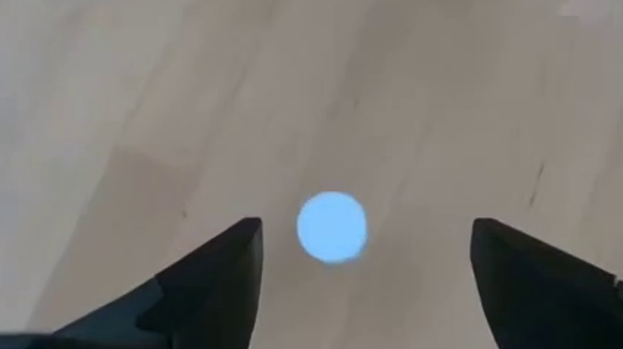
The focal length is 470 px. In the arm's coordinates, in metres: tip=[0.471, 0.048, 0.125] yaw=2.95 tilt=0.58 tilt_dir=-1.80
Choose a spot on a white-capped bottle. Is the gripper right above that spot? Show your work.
White-capped bottle: pixel (332, 228)
Going straight down, the gripper lands at: (347, 261)
Gap right in the picture ≈ -0.005 m
Gap up in the picture ≈ 0.012 m
Picture right, in the arm's axes = (cos(yaw), sin(yaw)) = (cos(2.95), sin(2.95)) = (-0.982, 0.190)
Picture up, in the arm's axes = (-sin(yaw), cos(yaw)) = (-0.190, -0.982)
Move = gap right × picture right + gap up × picture up = -0.005 × (-0.982, 0.190) + 0.012 × (-0.190, -0.982) = (0.003, -0.013) m
Goal = tip + move = (0.471, 0.048) + (0.003, -0.013) = (0.474, 0.035) m
Length of the move = √(0.003² + (-0.013)²) = 0.013 m
Lined up (within 0.02 m)? 0.013 < 0.02, so yes
